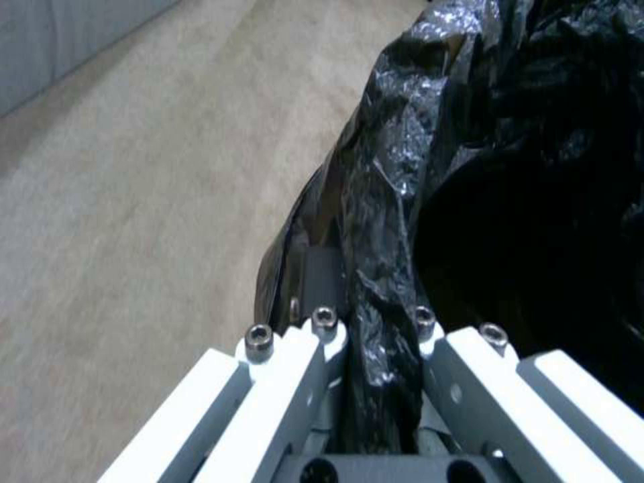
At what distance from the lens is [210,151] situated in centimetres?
60.3

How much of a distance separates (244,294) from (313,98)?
464 mm

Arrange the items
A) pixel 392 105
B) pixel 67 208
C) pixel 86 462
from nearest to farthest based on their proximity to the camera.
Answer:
pixel 392 105
pixel 86 462
pixel 67 208

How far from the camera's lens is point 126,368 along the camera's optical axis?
1.282 feet

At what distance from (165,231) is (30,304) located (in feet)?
0.554

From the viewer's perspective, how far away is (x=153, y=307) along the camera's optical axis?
1.429 feet

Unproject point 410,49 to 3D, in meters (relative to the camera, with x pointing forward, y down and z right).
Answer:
(0.117, -0.051, 0.031)

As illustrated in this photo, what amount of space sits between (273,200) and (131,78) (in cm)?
31.8

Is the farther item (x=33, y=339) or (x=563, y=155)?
(x=33, y=339)

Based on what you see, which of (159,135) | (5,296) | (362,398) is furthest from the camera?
(159,135)

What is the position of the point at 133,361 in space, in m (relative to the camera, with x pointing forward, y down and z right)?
(0.397, 0.112, -0.232)

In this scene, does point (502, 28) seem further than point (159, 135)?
No

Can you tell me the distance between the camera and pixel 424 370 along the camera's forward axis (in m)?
0.090

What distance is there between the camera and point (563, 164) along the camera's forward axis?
19.2 cm

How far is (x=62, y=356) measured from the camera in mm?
371

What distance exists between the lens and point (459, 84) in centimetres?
11.9

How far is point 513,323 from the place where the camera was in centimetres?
23.5

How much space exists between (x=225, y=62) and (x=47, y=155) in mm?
389

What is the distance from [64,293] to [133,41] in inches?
17.08

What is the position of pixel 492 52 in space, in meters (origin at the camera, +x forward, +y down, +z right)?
(0.131, -0.056, 0.068)

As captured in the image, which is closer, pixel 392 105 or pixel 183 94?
pixel 392 105

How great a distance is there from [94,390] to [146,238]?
16.9 centimetres

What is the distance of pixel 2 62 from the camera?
1.418ft
